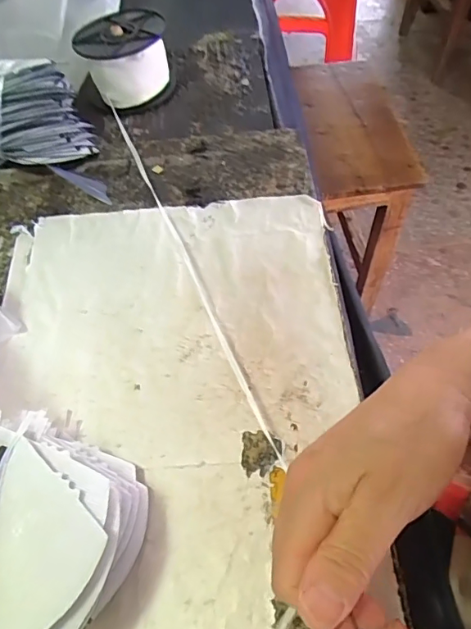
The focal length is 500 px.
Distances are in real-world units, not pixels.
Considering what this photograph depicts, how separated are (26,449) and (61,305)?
0.154 meters

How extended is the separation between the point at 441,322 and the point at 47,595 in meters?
1.183

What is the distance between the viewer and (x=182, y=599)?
0.267 meters

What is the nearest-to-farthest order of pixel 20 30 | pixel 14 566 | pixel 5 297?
pixel 14 566 < pixel 5 297 < pixel 20 30

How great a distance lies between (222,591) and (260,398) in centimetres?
11.8

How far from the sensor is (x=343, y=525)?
201mm

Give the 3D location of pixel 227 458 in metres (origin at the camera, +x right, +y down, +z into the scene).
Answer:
(-0.005, 0.091, 0.310)

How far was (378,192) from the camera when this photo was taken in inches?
31.11

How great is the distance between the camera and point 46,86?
0.438 meters

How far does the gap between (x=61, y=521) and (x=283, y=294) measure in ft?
0.721

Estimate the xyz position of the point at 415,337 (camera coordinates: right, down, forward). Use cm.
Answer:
(43.7, 5.7, 121.2)

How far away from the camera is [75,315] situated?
37.3cm

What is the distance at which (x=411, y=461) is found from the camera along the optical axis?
20.5cm

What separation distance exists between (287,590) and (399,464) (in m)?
0.073

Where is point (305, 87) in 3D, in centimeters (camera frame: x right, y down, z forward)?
(12.5, -40.4, 90.9)

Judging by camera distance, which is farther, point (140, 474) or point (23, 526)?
point (140, 474)

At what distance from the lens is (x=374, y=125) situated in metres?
0.851

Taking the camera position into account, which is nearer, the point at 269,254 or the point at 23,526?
the point at 23,526

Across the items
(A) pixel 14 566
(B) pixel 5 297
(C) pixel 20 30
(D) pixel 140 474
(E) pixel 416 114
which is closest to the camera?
(A) pixel 14 566

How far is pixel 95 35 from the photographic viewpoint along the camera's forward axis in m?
0.488

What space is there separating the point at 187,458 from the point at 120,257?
178 millimetres

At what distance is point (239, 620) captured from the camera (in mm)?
261
